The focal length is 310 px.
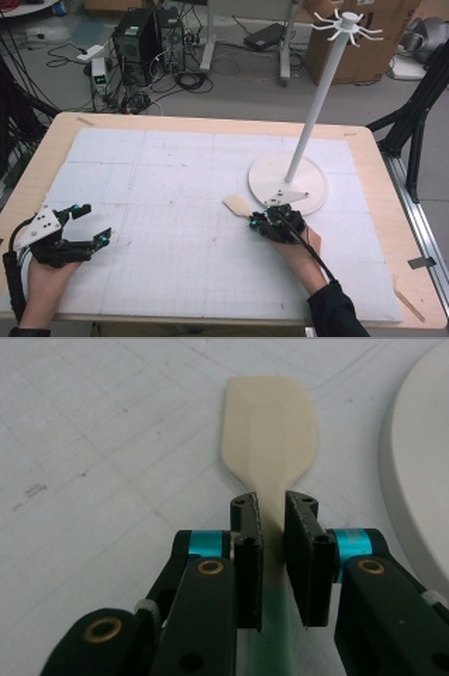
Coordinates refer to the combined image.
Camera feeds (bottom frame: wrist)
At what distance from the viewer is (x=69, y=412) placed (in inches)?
6.22

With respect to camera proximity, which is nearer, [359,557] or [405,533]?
[359,557]

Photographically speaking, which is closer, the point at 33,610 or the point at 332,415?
the point at 33,610

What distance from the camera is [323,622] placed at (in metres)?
0.076

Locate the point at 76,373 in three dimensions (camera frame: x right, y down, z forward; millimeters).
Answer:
(-83, -75, 175)

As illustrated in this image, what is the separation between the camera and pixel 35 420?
15.8 cm

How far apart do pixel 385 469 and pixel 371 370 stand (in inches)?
2.65

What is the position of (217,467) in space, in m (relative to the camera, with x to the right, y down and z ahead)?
(-0.003, -0.017, 0.131)

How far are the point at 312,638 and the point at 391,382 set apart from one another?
0.131 meters

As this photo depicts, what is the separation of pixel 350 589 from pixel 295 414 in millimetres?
91

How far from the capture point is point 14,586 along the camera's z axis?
0.373 feet

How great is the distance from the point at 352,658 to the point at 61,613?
0.094m

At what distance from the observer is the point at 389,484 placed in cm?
11.4

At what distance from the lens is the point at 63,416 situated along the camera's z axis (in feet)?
0.515

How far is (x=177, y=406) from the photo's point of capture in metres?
0.153

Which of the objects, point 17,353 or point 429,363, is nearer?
point 429,363

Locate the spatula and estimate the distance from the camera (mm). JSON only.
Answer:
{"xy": [270, 426], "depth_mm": 129}

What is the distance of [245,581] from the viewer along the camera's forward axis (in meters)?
0.072
